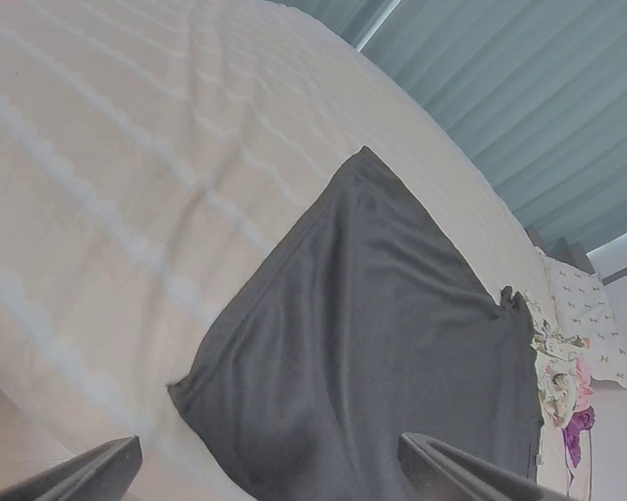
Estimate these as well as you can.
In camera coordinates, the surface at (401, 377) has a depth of 22.8cm.
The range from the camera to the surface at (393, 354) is 23.5cm.
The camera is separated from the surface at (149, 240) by 16.2cm.
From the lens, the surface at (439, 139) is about 96.2cm away.
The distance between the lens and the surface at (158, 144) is 21.0cm.
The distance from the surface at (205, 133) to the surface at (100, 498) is 27.8cm.
